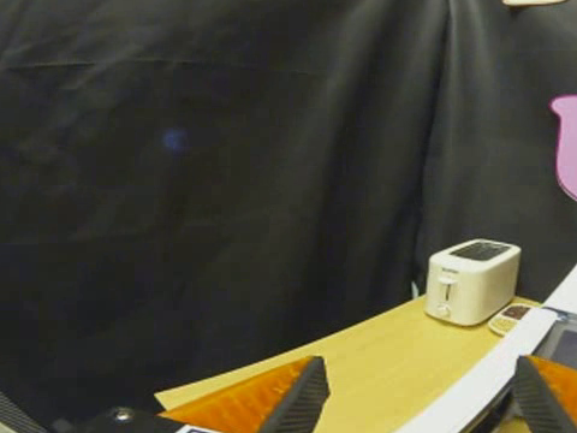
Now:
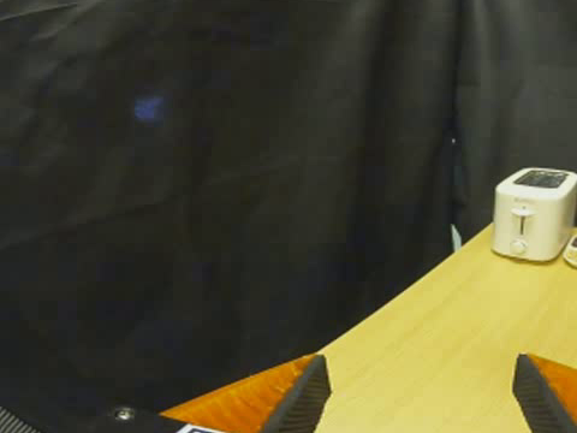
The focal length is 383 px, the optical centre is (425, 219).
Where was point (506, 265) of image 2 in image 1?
[435, 325]
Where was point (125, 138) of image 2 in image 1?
[122, 180]
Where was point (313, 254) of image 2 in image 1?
[270, 296]
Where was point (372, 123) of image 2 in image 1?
[336, 186]
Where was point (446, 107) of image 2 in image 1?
[414, 175]
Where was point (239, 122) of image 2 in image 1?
[215, 177]
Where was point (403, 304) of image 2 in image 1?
[325, 348]
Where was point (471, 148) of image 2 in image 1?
[432, 217]
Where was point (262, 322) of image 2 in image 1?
[218, 347]
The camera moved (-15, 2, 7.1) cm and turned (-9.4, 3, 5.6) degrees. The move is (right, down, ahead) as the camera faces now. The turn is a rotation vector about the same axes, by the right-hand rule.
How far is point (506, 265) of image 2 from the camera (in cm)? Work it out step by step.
In image 1: (435, 325)
Lens distortion: too large to triangulate
Depth ~ 68.0 cm
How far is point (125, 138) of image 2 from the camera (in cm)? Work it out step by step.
In image 1: (122, 180)
Lens distortion: too large to triangulate
Depth ~ 39.3 cm
